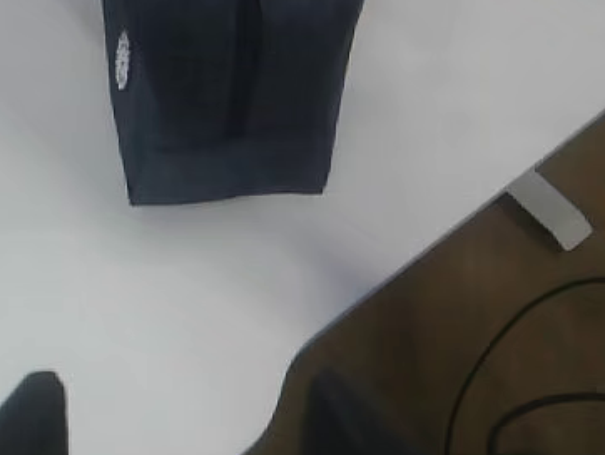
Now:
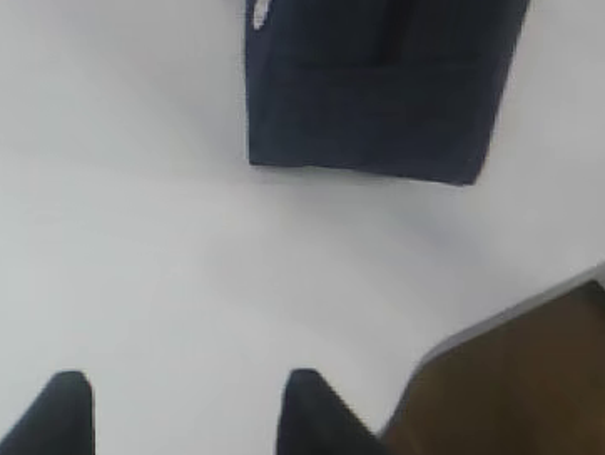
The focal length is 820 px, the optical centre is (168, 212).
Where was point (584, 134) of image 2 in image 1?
[408, 125]
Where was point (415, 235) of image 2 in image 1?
[278, 244]
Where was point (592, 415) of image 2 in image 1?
[450, 265]
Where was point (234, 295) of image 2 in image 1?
[134, 327]
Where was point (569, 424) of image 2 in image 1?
[431, 276]
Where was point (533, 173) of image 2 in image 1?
[370, 169]
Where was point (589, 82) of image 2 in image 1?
[410, 71]
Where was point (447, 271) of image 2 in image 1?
[307, 275]
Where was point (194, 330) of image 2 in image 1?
[105, 366]
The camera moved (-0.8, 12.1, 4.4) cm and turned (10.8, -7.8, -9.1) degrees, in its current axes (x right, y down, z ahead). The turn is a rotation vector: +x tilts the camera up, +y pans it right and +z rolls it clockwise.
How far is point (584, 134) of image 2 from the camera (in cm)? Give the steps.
In image 1: (408, 125)
Lens distortion: small
With the camera's turn undone = (408, 125) rotated by (-10.8, 7.8, 9.1) degrees = (535, 330)
Disparity in y = 330 − 134 = 196 px
Pixels from centre = 330 − 212 = 118 px
Depth = (focal length × move down − pixels from centre × move ahead) ÷ disparity = (820 × 12.1 − 118 × 4.4) ÷ 196 = (9922 − 519.2) ÷ 196 = 9402.8 ÷ 196 = 48.0 cm
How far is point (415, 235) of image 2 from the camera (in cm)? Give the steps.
In image 1: (278, 244)
Lens distortion: small
With the camera's turn undone = (278, 244) rotated by (-10.8, 7.8, 9.1) degrees = (380, 432)
Disparity in y = 432 − 235 = 197 px
Pixels from centre = 432 − 212 = 220 px
Depth = (focal length × move down − pixels from centre × move ahead) ÷ disparity = (820 × 12.1 − 220 × 4.4) ÷ 197 = (9922 − 968) ÷ 197 = 8954 ÷ 197 = 45.5 cm
